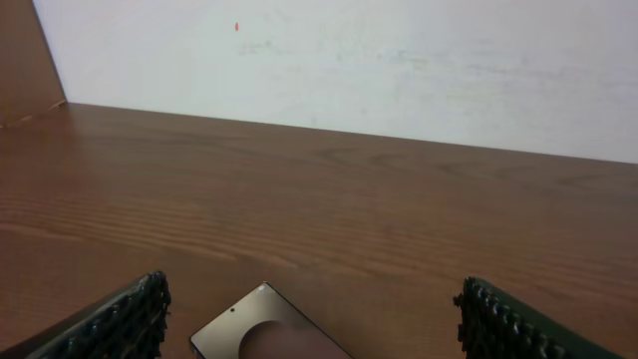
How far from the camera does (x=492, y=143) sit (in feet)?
2.001

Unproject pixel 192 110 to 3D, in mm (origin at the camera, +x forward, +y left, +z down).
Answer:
(613, 245, -133)

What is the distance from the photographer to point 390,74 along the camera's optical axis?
1.829 ft

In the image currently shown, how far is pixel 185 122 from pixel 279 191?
28.1 cm

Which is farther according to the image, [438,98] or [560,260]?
[438,98]

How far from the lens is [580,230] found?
1.358 ft

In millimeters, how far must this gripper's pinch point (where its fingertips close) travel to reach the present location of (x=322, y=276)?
225

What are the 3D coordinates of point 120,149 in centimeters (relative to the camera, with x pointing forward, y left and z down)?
(48.9, 30.7, -4.8)

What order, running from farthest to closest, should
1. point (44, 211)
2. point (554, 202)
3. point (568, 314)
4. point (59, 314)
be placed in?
1. point (554, 202)
2. point (44, 211)
3. point (568, 314)
4. point (59, 314)

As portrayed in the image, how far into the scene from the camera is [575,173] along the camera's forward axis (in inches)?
22.04

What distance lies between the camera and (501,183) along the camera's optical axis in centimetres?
50.1

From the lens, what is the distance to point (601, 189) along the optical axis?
514 millimetres

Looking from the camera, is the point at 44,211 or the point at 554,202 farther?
the point at 554,202

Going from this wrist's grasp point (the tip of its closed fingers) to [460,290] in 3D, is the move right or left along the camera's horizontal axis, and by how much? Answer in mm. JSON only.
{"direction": "right", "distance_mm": 135}

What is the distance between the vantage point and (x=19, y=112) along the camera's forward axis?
0.530 m

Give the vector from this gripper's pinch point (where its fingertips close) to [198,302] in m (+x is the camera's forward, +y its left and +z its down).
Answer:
(0.181, 0.104, 0.071)

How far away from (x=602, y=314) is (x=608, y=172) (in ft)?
1.304

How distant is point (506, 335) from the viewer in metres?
0.073

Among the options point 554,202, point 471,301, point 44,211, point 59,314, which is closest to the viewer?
point 471,301

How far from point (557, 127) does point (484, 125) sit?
0.434 ft

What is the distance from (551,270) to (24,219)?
1.866 ft

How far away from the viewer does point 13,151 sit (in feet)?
1.498

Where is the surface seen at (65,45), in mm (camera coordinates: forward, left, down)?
(566, 453, -239)

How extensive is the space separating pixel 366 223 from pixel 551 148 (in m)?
0.456

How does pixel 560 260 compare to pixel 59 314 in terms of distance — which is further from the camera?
pixel 560 260

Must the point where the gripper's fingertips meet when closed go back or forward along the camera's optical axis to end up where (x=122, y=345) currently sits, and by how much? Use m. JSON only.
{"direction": "back", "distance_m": 0.022}

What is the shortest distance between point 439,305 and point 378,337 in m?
0.071
